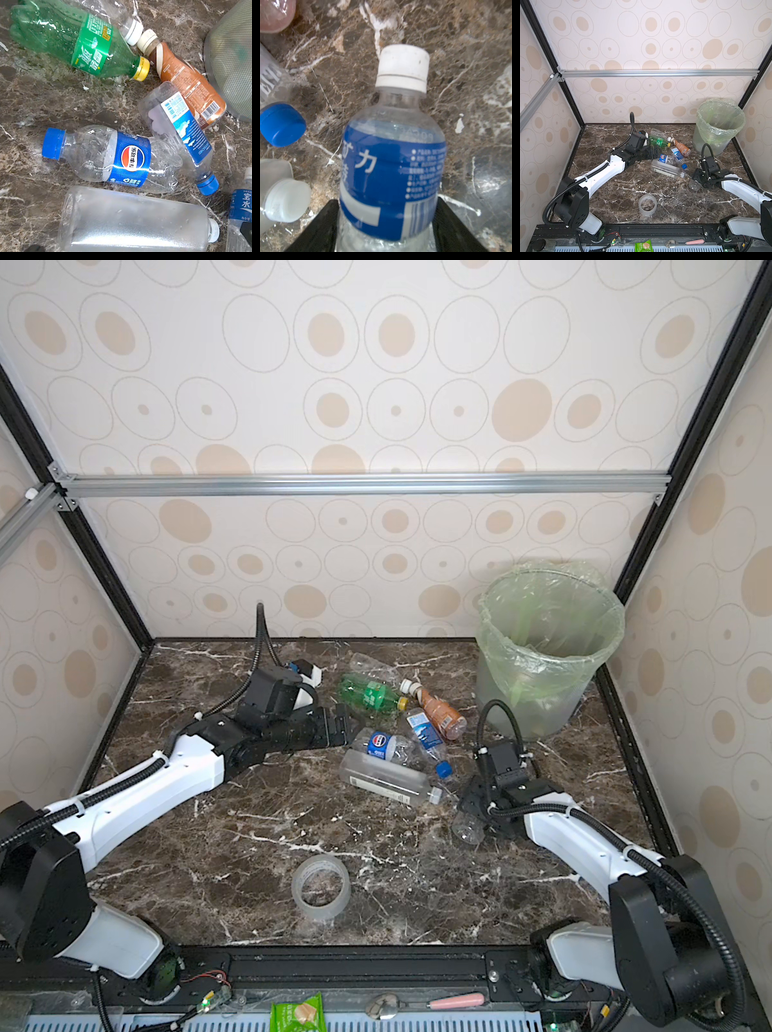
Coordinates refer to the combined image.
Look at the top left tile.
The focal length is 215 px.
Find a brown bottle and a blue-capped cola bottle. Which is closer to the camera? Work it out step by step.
Brown bottle: at (186, 83), depth ≈ 31.3 cm
Blue-capped cola bottle: at (113, 160), depth ≈ 22.8 cm
Depths: 22.8 < 31.3
Closer: blue-capped cola bottle
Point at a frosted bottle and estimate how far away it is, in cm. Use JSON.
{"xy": [136, 223], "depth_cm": 22.3}
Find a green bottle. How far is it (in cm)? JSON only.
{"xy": [73, 37], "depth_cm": 23.2}
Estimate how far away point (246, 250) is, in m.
0.31
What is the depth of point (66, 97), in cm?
26.9
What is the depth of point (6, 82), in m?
0.24
